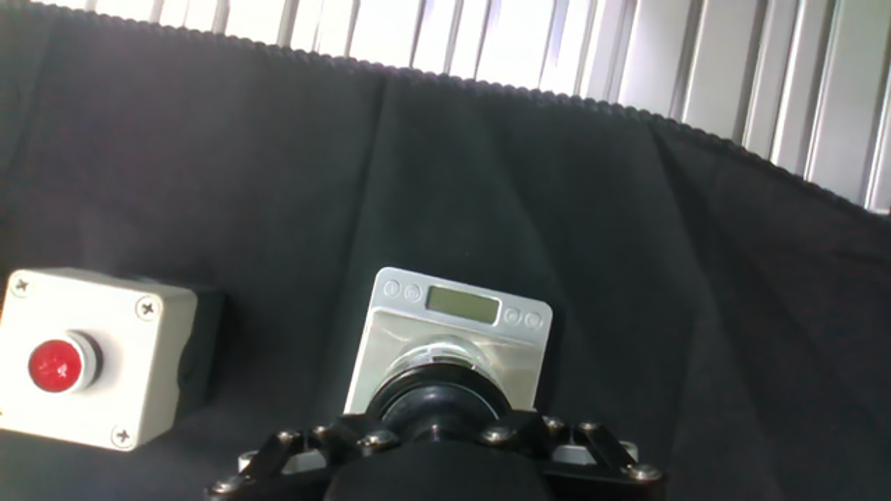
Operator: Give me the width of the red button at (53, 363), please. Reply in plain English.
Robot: Approximately 0.9 inches.
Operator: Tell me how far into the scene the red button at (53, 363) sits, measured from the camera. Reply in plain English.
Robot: It's about 11.1 inches away.
